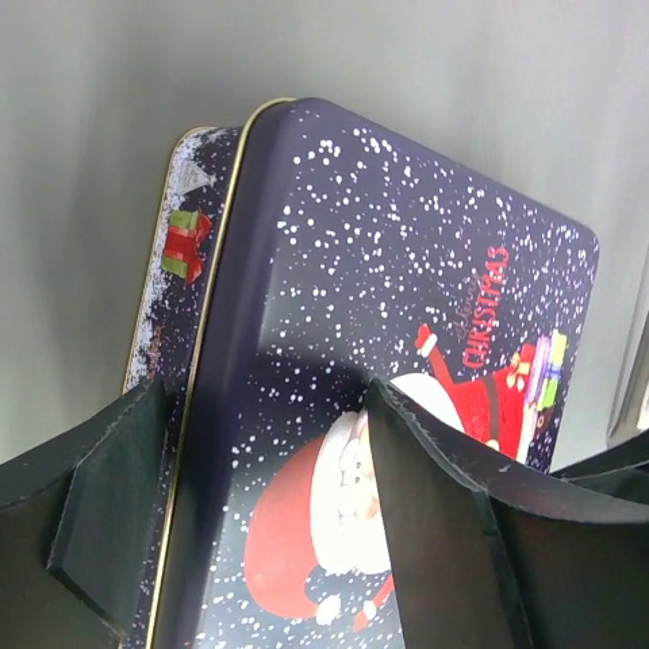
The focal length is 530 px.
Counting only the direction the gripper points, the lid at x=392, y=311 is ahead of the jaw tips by 1.5 centimeters.
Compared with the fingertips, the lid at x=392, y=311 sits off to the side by 3.5 centimeters right.
